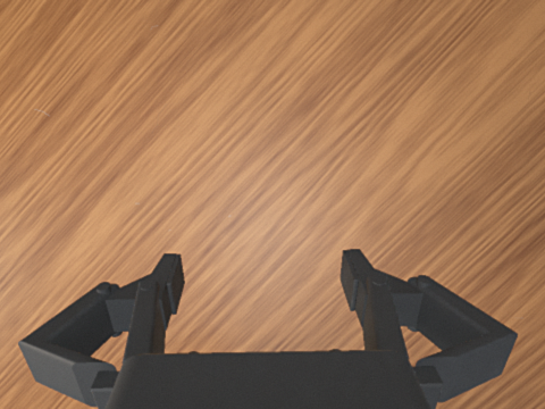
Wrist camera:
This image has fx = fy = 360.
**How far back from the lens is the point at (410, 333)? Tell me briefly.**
Approximately 21.7 centimeters.

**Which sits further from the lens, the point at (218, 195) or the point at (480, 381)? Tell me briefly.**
Probably the point at (218, 195).

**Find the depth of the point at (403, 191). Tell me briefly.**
About 21.5 centimeters from the camera.

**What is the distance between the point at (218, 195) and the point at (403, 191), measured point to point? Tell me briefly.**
Best guess: 11.1 centimeters.

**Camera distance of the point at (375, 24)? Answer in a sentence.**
I'd estimate 21.2 centimeters.

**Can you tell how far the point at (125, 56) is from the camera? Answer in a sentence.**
It's roughly 21.9 centimeters from the lens.

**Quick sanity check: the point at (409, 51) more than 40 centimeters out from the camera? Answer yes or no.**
no

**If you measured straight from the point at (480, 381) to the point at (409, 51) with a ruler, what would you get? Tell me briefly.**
approx 17.6 centimeters

